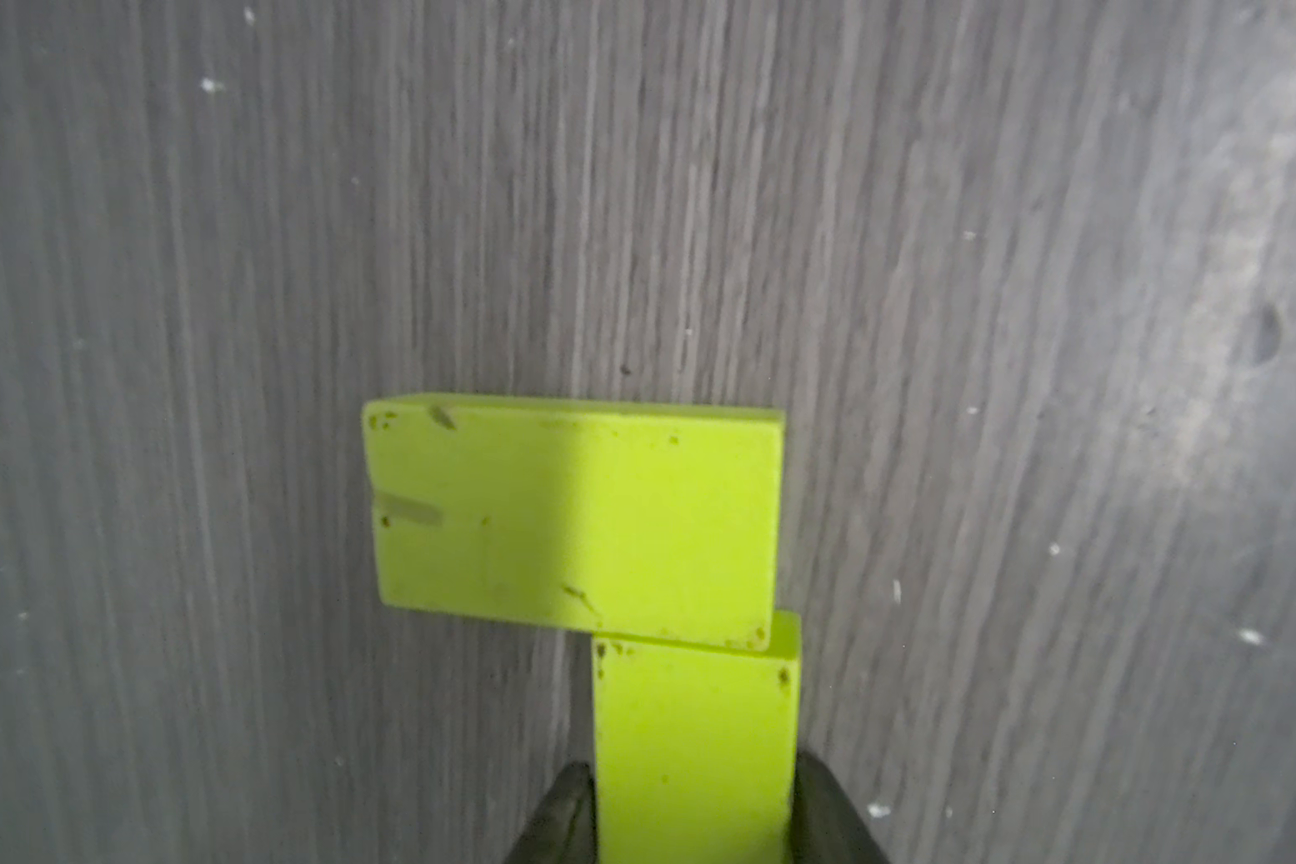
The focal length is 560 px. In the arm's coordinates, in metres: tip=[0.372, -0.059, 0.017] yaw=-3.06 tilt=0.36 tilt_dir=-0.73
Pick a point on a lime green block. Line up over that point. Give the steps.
Lime green block: at (692, 711)
Going straight down, the gripper lands at: (685, 796)
Error right in the picture ≈ 0.004 m
Error up in the picture ≈ 0.023 m
Picture right, in the arm's axes = (cos(yaw), sin(yaw)) = (cos(-3.06), sin(-3.06)) = (-0.997, -0.082)
Picture up, in the arm's axes = (-sin(yaw), cos(yaw)) = (0.082, -0.997)
Move = error right * picture right + error up * picture up = 0.004 * (-0.997, -0.082) + 0.023 * (0.082, -0.997) = (-0.002, -0.023) m
Target = tip + move = (0.372, -0.059) + (-0.002, -0.023) = (0.370, -0.082) m
Length of the move = sqrt((-0.002)^2 + (-0.023)^2) = 0.023 m
Lined up before moving (within 0.02 m)? 0.023 >= 0.02, so no
